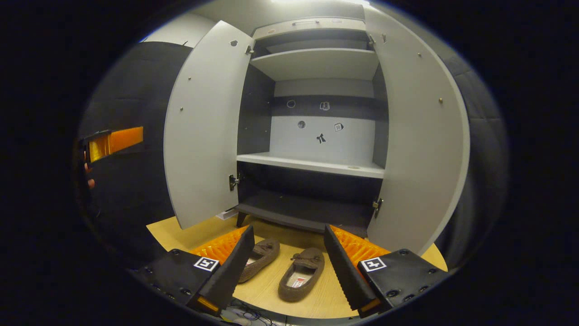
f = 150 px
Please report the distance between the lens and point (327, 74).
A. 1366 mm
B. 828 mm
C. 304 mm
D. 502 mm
D
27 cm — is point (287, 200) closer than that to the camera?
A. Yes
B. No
B
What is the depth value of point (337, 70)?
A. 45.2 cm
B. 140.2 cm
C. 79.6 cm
A
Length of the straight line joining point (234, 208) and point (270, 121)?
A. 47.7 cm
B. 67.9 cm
A
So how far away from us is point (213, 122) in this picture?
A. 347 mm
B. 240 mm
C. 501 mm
A
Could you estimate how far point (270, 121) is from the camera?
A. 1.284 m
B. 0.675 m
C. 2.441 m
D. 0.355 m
B
